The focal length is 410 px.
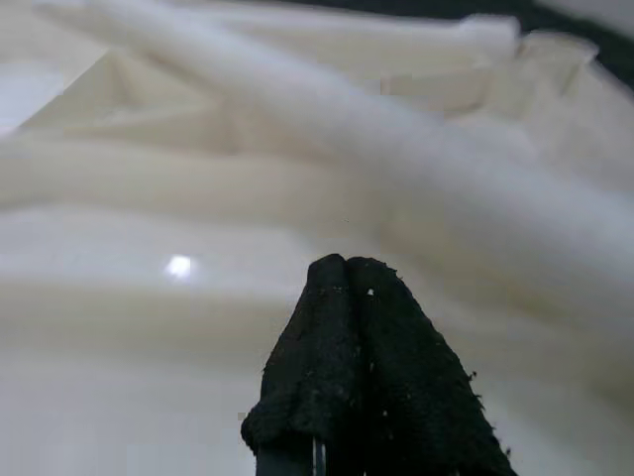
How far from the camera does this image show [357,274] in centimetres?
8.4

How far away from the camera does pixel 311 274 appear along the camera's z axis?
90 millimetres

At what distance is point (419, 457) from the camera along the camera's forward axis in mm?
52

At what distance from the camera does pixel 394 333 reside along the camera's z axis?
0.065m

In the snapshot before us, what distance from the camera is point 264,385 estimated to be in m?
0.063

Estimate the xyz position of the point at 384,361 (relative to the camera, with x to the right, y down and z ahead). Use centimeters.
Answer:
(1.0, 1.9, 6.1)

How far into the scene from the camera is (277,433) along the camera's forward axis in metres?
0.054

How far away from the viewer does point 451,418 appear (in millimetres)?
54

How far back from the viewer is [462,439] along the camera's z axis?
52mm

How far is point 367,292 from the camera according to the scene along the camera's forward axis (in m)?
0.076

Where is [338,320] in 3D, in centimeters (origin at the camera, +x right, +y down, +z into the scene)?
(0.3, 1.4, 6.8)

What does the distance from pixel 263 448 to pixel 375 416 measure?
0.017 metres

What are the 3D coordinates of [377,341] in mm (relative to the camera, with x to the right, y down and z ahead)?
(9, 17, 64)
